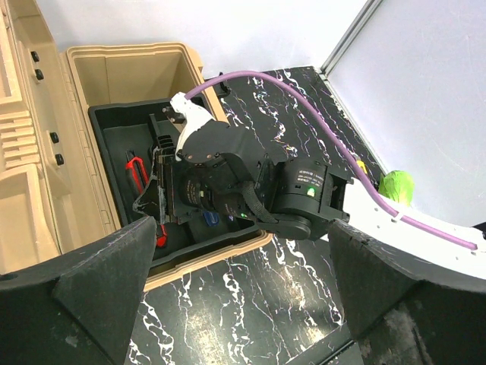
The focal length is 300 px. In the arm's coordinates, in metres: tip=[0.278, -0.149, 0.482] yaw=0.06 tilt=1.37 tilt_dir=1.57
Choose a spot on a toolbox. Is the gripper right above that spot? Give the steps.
Toolbox: at (56, 184)
Spot straight below the gripper: (164, 311)
Offset right in the image: about -0.152 m
Offset up in the image: about 0.099 m
Image right, in the arm's axes = (cos(yaw), sin(yaw)) = (cos(0.06), sin(0.06)) = (0.998, 0.060)
Image up, in the arm's axes = (-sin(yaw), cos(yaw)) = (-0.060, 0.998)
Move = offset right * image right + offset up * image up = -0.152 * (0.998, 0.060) + 0.099 * (-0.060, 0.998) = (-0.158, 0.090) m
Goal = tip + move = (0.278, -0.149) + (-0.158, 0.090) = (0.120, -0.059) m
Length of the move = sqrt((-0.158)^2 + 0.090^2) = 0.182 m
Lined up (within 0.02 m)? 0.182 >= 0.02, so no
